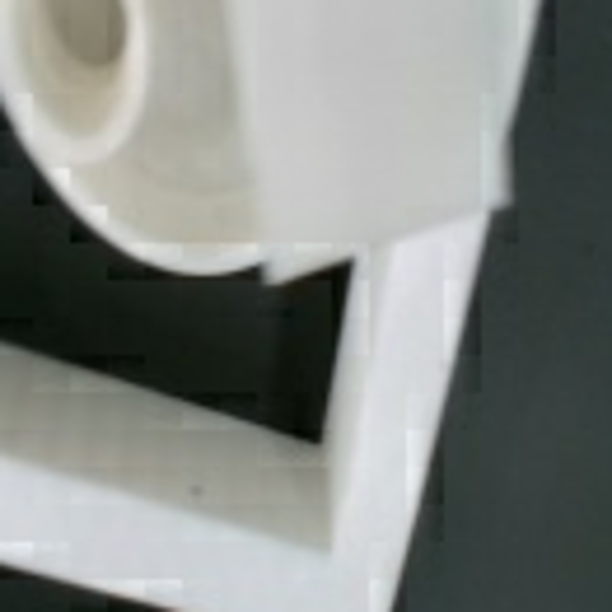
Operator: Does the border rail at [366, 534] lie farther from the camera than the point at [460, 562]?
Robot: No
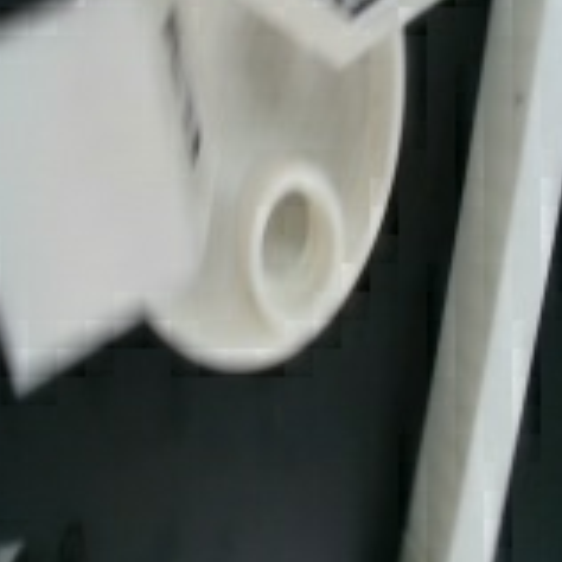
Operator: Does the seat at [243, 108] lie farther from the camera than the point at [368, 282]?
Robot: No
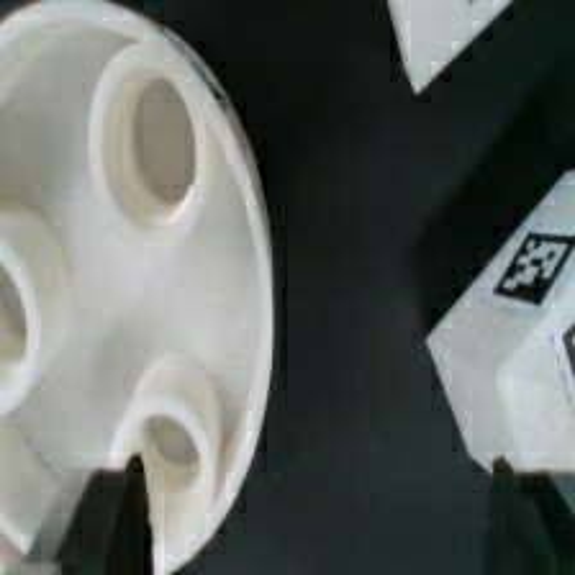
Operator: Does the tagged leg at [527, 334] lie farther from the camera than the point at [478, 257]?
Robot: No
